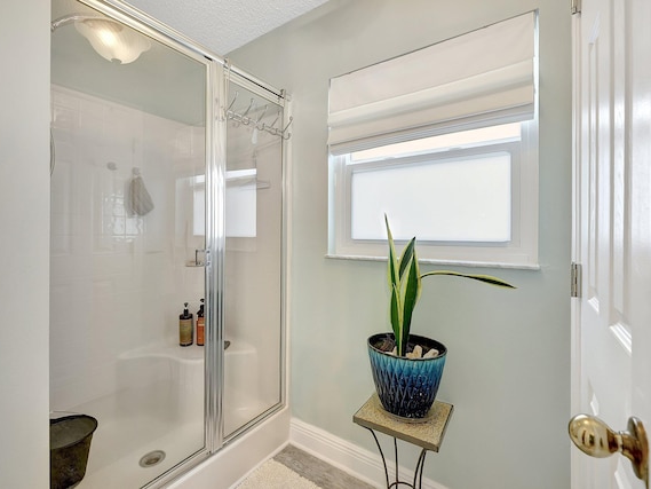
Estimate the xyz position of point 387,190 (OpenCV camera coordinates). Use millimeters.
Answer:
(300, -262, 1460)

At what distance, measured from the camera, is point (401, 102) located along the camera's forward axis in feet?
4.30

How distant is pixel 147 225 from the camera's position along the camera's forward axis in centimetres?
157

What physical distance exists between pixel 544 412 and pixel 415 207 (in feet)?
2.96

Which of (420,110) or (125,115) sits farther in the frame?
(125,115)

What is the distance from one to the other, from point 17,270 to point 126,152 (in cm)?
104

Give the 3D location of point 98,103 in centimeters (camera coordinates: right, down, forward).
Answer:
(-110, -68, 143)

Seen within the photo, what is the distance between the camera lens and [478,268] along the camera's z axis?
3.93 feet

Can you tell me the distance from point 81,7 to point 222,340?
55.5 inches

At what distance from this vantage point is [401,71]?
135 cm

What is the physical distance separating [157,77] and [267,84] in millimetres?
541

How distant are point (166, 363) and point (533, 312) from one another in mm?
1744

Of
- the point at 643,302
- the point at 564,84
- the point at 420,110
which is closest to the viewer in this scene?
the point at 643,302

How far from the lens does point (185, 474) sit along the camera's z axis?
124 cm

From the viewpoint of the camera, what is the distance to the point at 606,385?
62cm

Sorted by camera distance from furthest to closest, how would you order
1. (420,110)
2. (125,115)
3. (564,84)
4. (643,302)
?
(125,115) → (420,110) → (564,84) → (643,302)

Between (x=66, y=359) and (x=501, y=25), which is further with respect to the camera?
(x=66, y=359)

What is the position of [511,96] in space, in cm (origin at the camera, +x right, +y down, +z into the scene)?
(66, -53, 108)

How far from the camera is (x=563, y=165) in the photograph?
104 cm

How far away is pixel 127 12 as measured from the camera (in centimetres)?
109

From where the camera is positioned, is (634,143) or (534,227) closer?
(634,143)

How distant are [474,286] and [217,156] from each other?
4.18 ft

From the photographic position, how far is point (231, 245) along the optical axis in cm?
153
